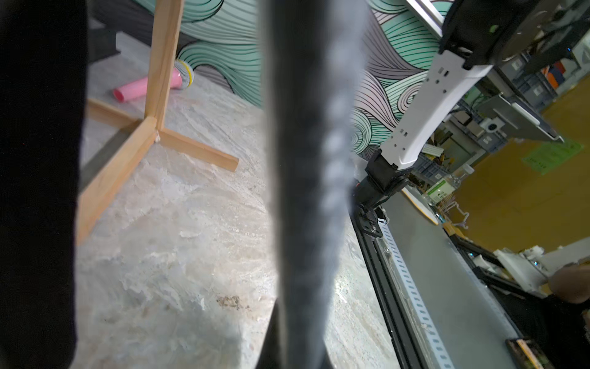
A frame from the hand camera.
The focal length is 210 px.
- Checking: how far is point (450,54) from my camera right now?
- Approx. 0.308 meters.
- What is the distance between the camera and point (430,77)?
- Approx. 0.337 meters.
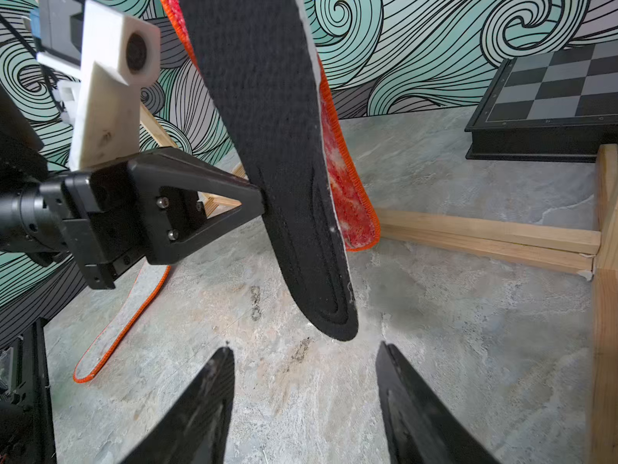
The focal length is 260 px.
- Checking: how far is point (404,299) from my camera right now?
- Approx. 0.274 meters.
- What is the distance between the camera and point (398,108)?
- Approx. 0.551 meters.
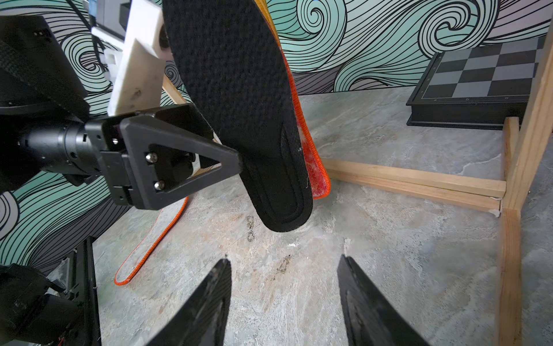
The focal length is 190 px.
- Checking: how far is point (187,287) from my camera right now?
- Approx. 0.331 meters.
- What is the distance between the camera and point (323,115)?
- Approx. 0.532 meters.
